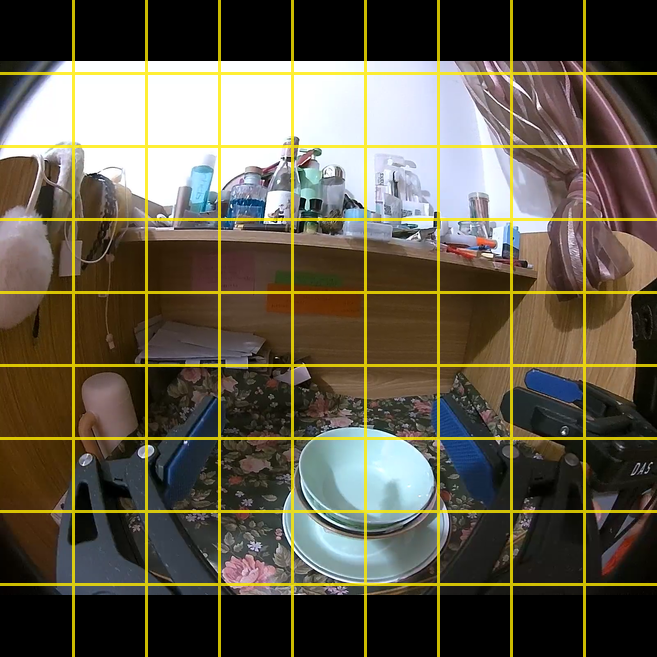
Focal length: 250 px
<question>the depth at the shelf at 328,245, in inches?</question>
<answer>About 12.5 in.</answer>
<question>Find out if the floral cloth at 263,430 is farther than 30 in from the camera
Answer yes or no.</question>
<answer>no</answer>
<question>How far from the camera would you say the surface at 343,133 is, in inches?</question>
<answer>It's 19.1 in away.</answer>
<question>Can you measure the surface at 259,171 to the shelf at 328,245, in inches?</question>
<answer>My estimate is 7.1 in.</answer>
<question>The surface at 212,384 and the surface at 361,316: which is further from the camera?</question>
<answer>The surface at 361,316 lies farther out.</answer>
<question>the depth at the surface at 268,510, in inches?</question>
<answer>About 9.8 in from the camera.</answer>
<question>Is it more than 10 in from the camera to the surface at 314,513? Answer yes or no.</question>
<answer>no</answer>
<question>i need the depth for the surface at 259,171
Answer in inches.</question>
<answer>It's roughly 13.3 in from the lens.</answer>
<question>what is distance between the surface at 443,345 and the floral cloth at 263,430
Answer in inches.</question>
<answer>19.2 in</answer>
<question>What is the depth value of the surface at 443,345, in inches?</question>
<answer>Estimated at 24.4 in.</answer>
